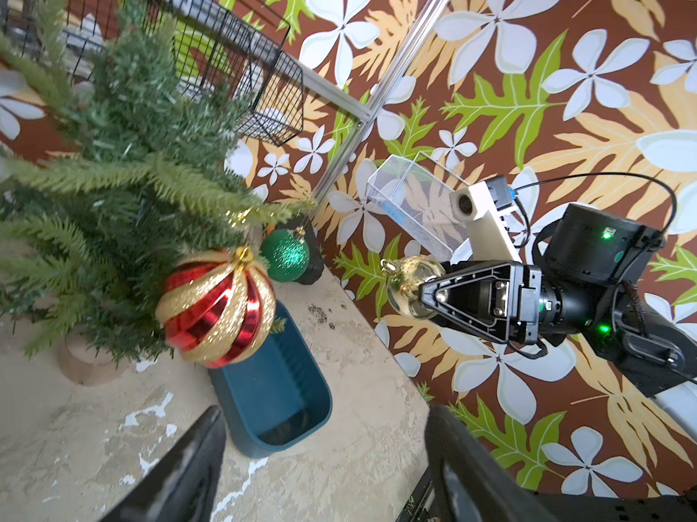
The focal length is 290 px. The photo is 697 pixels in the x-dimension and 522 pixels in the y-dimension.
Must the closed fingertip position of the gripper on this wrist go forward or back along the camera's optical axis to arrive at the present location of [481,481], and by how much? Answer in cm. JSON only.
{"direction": "back", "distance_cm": 2.7}

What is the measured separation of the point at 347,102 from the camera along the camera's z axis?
74.0cm

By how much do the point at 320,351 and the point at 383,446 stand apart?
20.8cm

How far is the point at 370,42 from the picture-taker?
2.286 ft

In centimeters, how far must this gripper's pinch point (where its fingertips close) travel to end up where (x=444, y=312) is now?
17.7

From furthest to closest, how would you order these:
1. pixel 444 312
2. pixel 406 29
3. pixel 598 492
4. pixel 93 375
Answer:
pixel 406 29 → pixel 598 492 → pixel 93 375 → pixel 444 312

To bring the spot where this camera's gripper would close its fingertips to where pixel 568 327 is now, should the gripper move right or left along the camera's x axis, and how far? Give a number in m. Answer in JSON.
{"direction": "right", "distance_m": 0.218}

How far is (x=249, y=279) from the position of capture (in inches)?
7.04

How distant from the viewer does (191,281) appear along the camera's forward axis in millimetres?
168

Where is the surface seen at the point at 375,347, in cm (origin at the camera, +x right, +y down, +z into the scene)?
(6.6, 21.0, 76.8)

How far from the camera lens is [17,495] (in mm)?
259

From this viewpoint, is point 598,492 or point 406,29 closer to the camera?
point 598,492

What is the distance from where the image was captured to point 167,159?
21.9cm

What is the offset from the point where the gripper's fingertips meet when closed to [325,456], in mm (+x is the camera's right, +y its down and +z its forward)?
(-33, 253, 388)

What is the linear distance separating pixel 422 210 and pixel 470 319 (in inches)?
22.34

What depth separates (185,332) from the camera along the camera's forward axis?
167 mm

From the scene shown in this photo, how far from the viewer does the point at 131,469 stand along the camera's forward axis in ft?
1.060

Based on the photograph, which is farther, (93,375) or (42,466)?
(93,375)

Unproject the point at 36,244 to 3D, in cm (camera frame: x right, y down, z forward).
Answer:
(-21.8, -1.1, 18.7)

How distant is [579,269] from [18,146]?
2.458 feet

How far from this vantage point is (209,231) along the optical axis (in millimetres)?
220

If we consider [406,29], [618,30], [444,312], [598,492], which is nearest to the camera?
[444,312]

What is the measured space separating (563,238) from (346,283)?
0.689 m

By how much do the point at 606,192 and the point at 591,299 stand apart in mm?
404

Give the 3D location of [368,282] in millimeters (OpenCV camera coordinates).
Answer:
(57, 61, 904)

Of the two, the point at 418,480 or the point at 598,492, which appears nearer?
the point at 418,480

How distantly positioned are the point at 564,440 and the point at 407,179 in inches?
25.43
